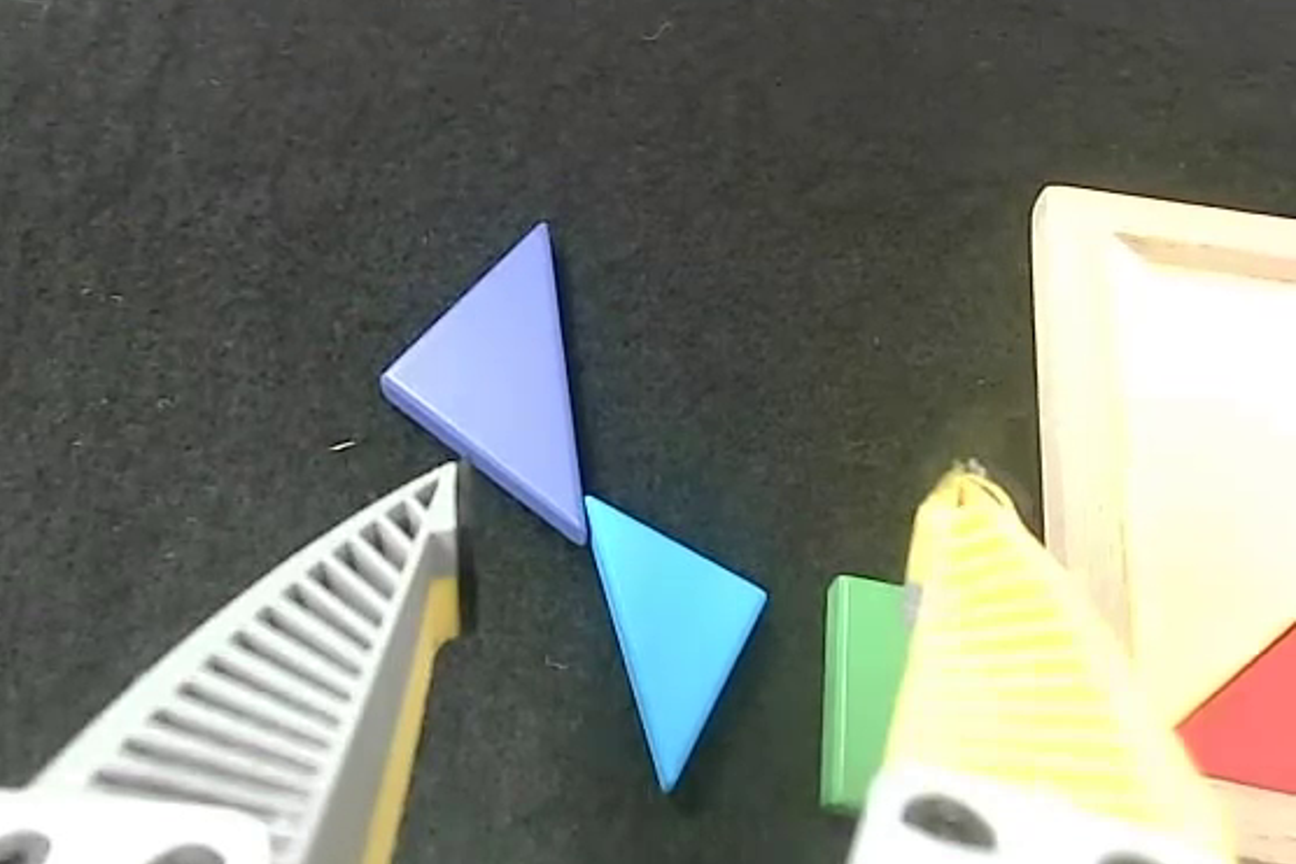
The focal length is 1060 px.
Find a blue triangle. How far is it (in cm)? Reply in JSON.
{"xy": [672, 634], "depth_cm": 17.2}
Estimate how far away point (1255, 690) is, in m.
0.16
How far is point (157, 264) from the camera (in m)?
0.22
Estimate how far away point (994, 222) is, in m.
0.22
